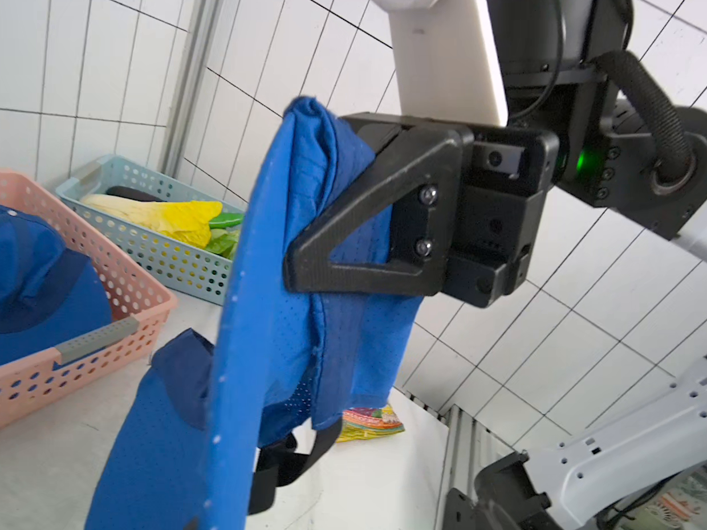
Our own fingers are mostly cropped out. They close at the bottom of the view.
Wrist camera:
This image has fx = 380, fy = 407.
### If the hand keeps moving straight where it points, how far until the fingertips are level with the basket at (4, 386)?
18.9cm

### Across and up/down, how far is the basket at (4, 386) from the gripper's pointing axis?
26.4cm left, 10.5cm down

